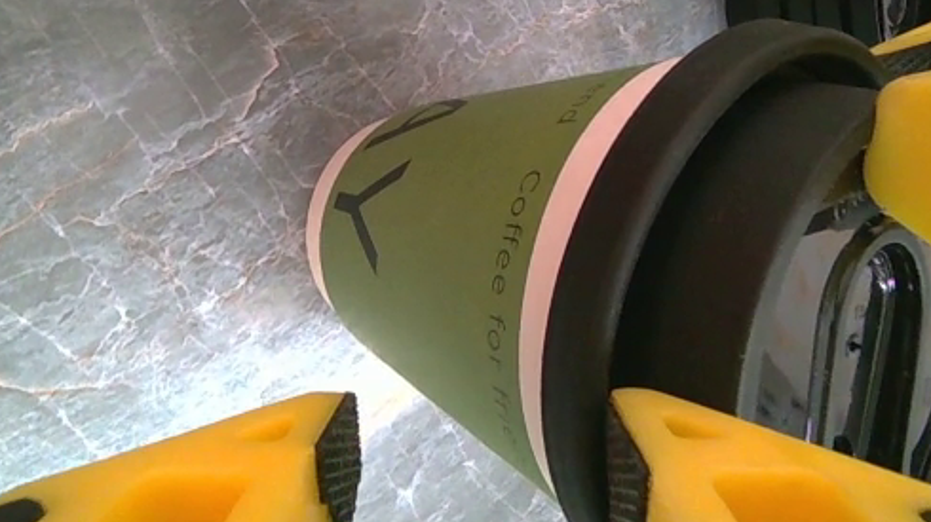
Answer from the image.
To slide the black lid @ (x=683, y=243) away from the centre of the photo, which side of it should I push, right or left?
Left.
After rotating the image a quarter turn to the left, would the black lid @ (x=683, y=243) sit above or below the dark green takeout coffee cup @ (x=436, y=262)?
Above.
